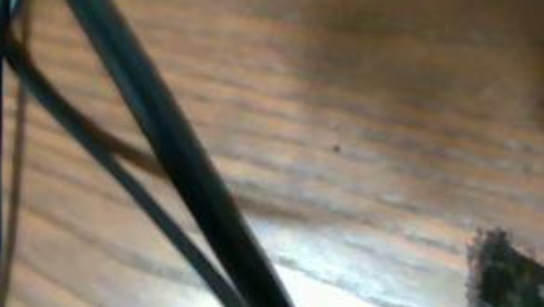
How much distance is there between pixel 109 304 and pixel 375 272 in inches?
3.23

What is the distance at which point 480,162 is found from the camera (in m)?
0.139

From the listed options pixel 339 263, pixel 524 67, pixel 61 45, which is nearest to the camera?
pixel 524 67

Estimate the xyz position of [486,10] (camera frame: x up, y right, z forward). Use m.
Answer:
(0.032, 0.047, 0.135)

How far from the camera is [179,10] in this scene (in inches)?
6.36

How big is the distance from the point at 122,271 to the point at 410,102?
9.7 centimetres

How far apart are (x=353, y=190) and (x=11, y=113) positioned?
114 mm

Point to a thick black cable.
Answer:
[136,140]

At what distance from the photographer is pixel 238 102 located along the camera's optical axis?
159 millimetres

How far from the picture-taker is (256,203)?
16.1cm

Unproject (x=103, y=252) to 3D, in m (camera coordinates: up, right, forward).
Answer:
(-0.030, -0.051, 0.180)

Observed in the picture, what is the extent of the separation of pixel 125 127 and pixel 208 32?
3.8cm

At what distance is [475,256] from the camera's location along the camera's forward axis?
14.2 centimetres

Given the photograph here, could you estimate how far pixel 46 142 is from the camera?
184 mm

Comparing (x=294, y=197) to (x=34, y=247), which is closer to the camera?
(x=294, y=197)

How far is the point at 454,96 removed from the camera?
13.9 centimetres

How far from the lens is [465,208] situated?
14.2 cm

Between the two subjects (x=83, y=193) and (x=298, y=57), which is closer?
(x=298, y=57)
